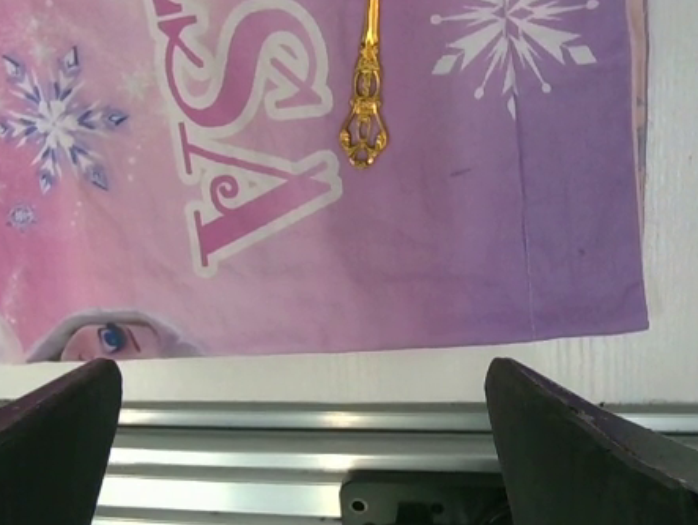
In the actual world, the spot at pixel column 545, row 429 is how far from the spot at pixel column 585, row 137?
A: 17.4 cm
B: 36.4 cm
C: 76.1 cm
A
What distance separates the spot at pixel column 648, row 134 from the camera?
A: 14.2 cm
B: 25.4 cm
B
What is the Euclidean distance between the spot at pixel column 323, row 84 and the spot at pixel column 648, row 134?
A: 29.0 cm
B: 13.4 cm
B
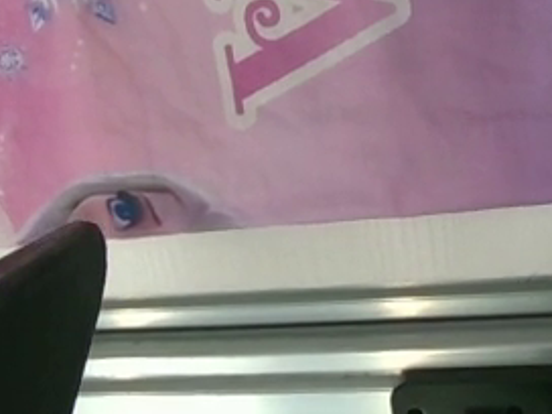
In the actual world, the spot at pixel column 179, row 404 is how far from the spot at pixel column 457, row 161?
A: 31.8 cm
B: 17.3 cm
B
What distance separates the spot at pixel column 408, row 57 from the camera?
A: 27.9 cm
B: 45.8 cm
A
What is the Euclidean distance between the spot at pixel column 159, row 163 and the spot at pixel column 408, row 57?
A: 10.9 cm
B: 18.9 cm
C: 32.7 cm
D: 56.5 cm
A
